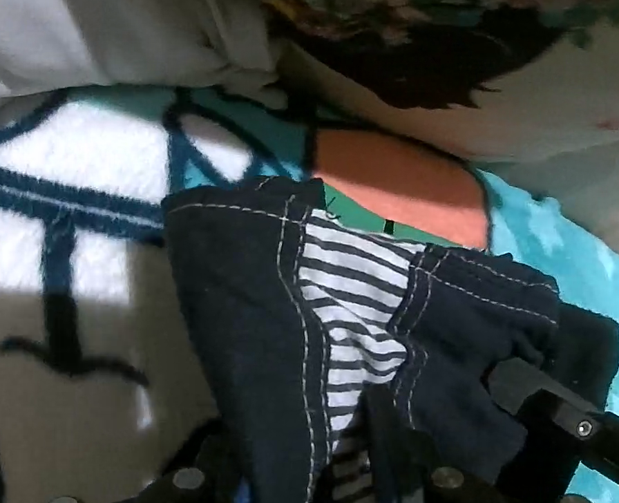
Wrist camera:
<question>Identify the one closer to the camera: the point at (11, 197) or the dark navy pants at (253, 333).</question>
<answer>dark navy pants at (253, 333)</answer>
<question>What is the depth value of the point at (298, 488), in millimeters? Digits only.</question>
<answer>95</answer>
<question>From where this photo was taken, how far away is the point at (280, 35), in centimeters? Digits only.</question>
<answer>16.3</answer>
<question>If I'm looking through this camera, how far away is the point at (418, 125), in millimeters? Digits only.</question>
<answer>206</answer>
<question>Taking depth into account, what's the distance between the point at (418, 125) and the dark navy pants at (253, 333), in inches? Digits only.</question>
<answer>5.9</answer>
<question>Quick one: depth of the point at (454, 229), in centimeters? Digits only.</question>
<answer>24.3</answer>
